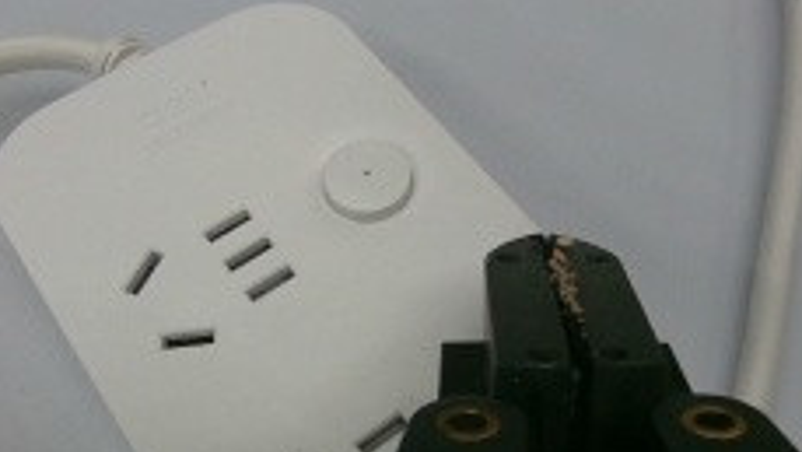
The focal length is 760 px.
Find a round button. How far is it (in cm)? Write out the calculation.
Position in the image: (369, 180)
Endpoints: (337, 211), (401, 146)
Span in pixels = √((401 - 337)² + (211 - 146)²) = 91 px
Physical span ≈ 1.5 cm
Distance from the camera = focal length · physical span / span in pixels = 760 · 1.5 / 91 = 12.5 cm
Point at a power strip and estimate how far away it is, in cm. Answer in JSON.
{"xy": [253, 292], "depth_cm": 11.3}
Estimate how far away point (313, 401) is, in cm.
10.6
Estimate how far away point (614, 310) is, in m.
0.086
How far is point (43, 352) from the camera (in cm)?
14.2
